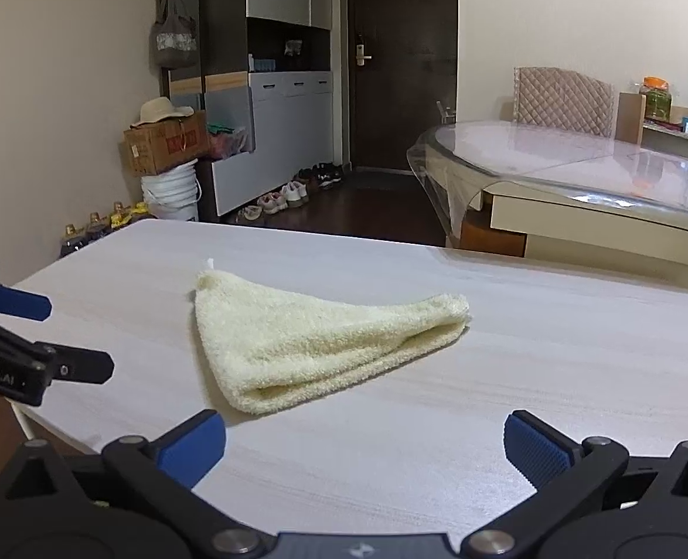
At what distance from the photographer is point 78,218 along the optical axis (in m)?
1.84

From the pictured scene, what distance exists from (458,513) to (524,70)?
176.8 centimetres

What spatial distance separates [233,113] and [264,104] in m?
0.21

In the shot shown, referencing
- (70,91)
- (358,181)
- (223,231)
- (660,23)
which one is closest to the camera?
(223,231)

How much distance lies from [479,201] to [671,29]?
1709 mm

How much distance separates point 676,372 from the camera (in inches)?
10.49

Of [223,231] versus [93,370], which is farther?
[223,231]

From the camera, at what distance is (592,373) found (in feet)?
0.91

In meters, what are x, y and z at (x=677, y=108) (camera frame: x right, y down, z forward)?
(1.387, -0.761, 1.332)

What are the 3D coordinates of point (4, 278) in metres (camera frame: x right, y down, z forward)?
(-1.495, -0.038, 1.491)

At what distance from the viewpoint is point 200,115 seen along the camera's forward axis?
7.023 ft

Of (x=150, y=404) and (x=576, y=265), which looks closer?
(x=150, y=404)

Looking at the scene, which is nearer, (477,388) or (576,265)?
(477,388)

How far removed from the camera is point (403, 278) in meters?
0.43

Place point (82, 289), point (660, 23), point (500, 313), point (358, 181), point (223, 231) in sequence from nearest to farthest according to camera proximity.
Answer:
point (500, 313), point (82, 289), point (223, 231), point (660, 23), point (358, 181)

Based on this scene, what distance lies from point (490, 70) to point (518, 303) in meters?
1.68

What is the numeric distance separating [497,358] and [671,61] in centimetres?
186.8

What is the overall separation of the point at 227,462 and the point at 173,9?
2.62 metres

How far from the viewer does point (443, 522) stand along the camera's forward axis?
0.18 metres

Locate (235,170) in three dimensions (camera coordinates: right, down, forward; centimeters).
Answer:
(-63.7, -64.4, 245.3)

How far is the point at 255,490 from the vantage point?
20.6cm

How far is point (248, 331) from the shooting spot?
1.034ft

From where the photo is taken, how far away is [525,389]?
27.0 centimetres
